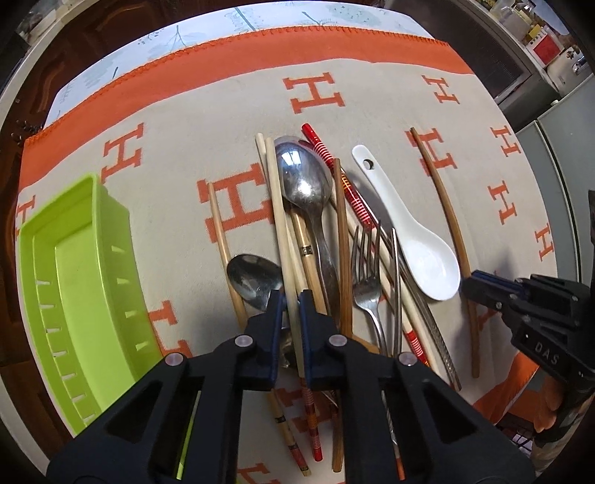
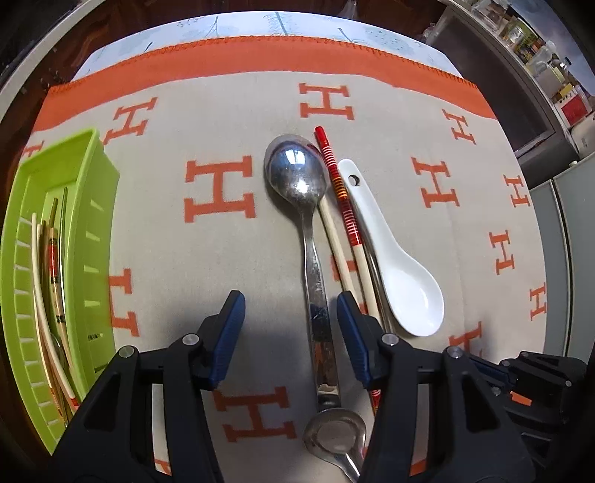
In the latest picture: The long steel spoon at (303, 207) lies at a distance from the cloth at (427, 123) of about 17.2cm.
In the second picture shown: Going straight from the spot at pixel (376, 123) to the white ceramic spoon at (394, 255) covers 11.6cm.
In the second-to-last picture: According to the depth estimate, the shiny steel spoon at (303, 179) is 14.2cm from the camera.
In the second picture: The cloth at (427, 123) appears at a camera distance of 18.4cm.
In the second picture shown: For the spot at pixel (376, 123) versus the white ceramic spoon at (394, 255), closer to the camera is the white ceramic spoon at (394, 255).
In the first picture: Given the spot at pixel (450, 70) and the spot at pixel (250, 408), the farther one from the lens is the spot at pixel (450, 70).
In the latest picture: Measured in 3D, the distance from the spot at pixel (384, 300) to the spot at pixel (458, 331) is 8.6cm.
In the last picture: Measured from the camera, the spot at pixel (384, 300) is 13.0cm away.
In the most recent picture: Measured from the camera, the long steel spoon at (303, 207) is 13.4cm away.
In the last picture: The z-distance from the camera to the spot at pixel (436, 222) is 15.6cm.
